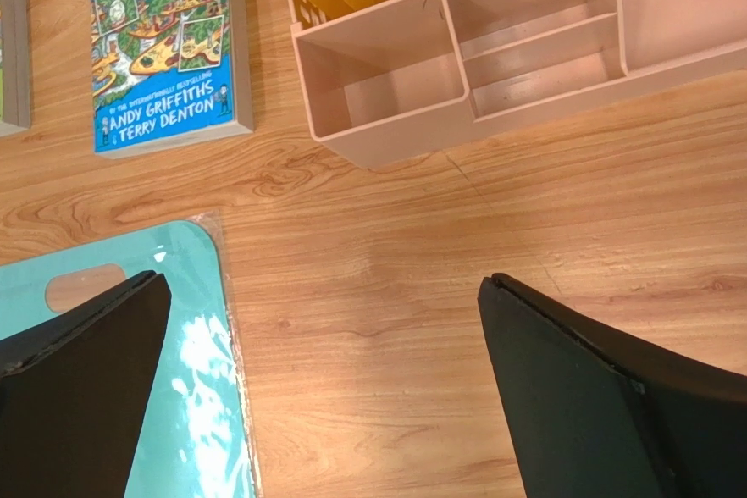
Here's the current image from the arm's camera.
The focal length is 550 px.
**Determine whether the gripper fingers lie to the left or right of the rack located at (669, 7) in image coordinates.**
left

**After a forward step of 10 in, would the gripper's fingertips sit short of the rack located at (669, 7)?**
no

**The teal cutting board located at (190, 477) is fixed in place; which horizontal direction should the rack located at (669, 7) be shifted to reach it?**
left

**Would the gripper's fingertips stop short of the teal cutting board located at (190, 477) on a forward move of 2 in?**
no

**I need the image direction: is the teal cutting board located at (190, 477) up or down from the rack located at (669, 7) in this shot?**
down

